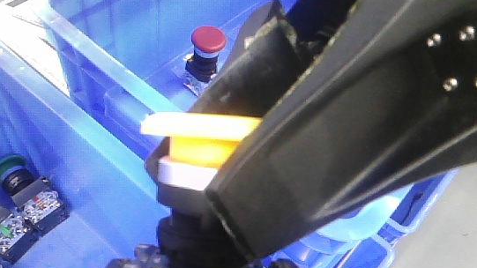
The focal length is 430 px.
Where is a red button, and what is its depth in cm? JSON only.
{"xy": [207, 38], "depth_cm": 47.3}
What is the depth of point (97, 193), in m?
0.340
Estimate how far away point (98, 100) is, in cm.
39.2
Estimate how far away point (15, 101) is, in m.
0.340
